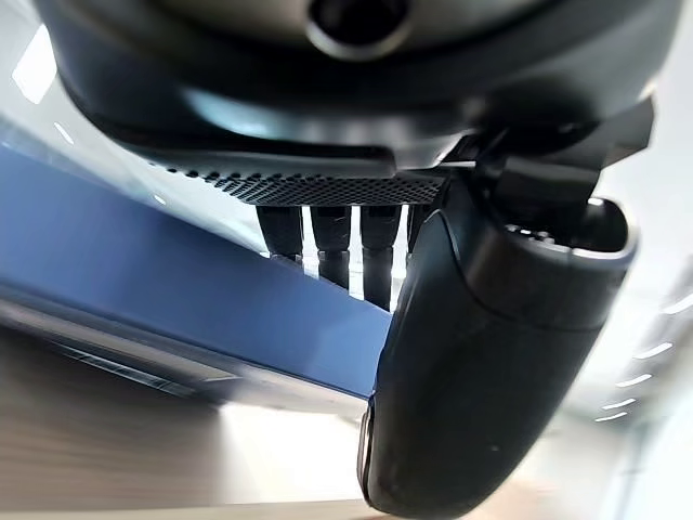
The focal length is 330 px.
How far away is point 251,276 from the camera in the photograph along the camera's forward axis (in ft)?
0.335

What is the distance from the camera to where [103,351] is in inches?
5.33

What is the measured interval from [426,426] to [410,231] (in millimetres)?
80

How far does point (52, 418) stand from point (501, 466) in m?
0.164

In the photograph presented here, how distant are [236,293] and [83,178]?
0.048 metres

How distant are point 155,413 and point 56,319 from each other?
0.364ft

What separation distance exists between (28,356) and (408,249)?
0.621 ft

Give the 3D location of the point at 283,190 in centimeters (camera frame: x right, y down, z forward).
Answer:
(-2.2, -2.3, 9.1)

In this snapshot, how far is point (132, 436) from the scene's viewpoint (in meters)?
0.150

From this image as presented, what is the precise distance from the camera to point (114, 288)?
0.085 metres

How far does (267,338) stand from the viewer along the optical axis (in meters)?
0.104

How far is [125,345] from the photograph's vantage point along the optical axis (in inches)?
4.36

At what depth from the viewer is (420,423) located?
81 millimetres

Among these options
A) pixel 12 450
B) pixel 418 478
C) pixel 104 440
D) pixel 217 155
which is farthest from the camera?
pixel 104 440

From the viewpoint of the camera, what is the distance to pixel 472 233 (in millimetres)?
60

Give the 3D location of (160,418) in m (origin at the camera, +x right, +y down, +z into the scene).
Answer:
(-0.111, 0.080, 0.180)

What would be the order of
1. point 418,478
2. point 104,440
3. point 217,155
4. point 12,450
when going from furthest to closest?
point 104,440 → point 12,450 → point 418,478 → point 217,155

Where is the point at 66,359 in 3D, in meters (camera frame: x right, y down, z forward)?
(-0.158, 0.046, 0.173)

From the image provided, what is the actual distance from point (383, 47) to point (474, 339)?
5.4 centimetres

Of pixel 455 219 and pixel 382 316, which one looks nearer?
pixel 455 219

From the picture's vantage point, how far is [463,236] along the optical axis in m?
0.062

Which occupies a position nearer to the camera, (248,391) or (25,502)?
(25,502)

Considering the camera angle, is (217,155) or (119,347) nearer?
(217,155)
